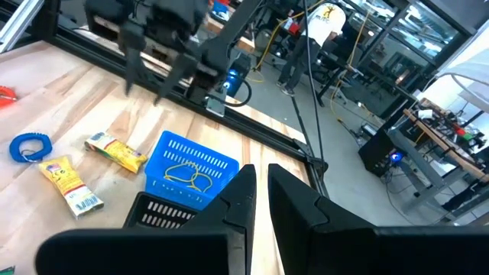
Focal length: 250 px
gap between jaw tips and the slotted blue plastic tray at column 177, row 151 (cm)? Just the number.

37.4

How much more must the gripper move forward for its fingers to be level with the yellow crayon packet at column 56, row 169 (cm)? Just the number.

19.4

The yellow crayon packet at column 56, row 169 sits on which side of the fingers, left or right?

left

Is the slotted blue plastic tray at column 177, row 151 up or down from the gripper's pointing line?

down

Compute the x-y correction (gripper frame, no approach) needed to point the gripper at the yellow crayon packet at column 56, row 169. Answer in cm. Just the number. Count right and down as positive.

[-25.9, 10.2]

